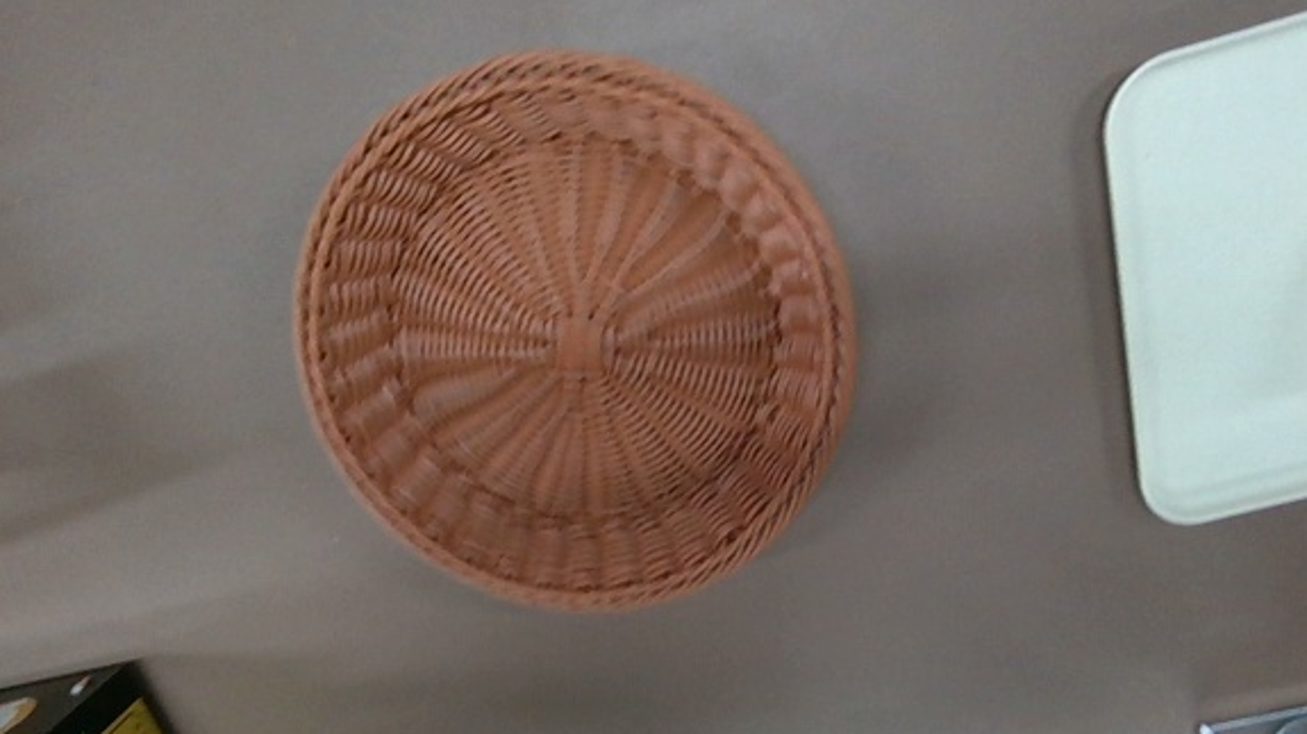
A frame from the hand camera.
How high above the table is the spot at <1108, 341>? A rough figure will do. approximately 0 inches
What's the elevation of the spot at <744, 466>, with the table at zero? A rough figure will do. approximately 1 inch
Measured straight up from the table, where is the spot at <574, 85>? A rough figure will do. approximately 2 inches
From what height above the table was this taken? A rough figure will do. approximately 20 inches
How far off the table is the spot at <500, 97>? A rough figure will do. approximately 2 inches
